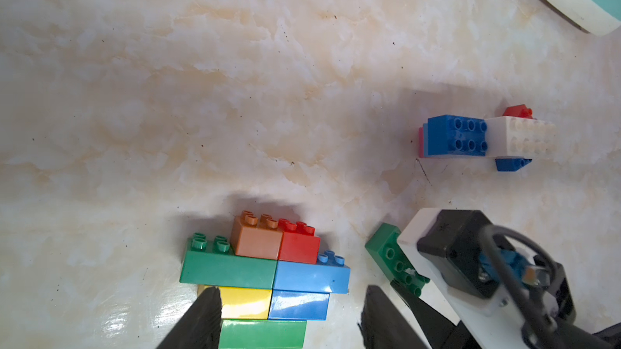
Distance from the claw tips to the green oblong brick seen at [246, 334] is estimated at 10.3 centimeters.
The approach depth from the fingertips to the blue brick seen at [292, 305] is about 5.9 centimeters.
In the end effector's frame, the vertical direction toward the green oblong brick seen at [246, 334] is down.
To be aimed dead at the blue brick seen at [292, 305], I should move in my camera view down.
